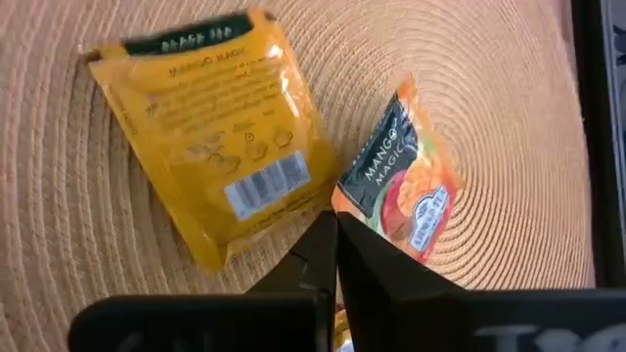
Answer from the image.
required jaw opening for the yellow paper sachet at <202, 84>: 6.2 cm
the yellow paper sachet at <202, 84> distance from viewpoint: 9.7 cm
